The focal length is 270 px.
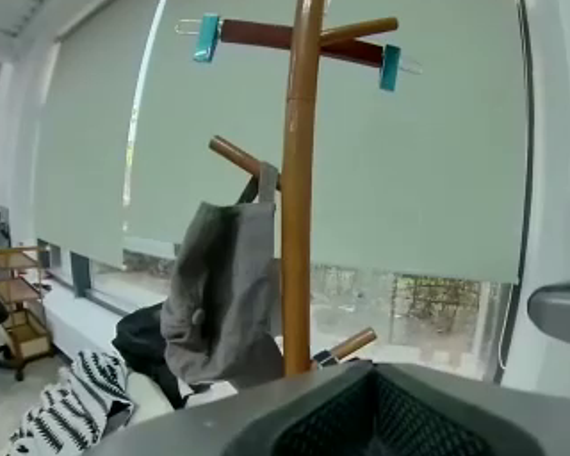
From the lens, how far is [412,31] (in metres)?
0.705

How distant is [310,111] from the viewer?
27.2cm

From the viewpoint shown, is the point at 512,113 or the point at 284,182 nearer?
the point at 284,182

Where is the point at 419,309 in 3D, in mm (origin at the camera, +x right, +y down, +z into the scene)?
(581, 368, 1055)

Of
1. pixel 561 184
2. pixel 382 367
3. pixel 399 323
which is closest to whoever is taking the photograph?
pixel 382 367

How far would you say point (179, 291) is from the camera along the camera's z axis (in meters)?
0.264

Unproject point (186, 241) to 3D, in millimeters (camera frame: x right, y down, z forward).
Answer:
(-95, 12, 262)

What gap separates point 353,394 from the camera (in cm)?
8.7

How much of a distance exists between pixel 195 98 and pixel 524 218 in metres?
1.341

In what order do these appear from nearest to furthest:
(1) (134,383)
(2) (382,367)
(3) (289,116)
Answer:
(2) (382,367) < (3) (289,116) < (1) (134,383)

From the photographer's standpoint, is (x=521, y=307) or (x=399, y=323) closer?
(x=521, y=307)

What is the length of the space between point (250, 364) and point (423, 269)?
652 millimetres

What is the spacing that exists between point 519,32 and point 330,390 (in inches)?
43.24

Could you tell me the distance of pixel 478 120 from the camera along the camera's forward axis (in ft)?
2.080

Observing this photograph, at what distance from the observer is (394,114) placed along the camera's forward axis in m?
0.753

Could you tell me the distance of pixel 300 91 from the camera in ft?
0.878

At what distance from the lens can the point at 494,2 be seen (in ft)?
1.846

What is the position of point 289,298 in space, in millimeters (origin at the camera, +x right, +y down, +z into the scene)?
(3, 75, 287)

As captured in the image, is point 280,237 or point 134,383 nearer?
point 280,237

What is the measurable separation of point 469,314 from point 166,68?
183.9 cm

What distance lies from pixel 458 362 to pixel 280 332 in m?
1.140

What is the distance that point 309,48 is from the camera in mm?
265

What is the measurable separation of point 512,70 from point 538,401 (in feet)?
3.205
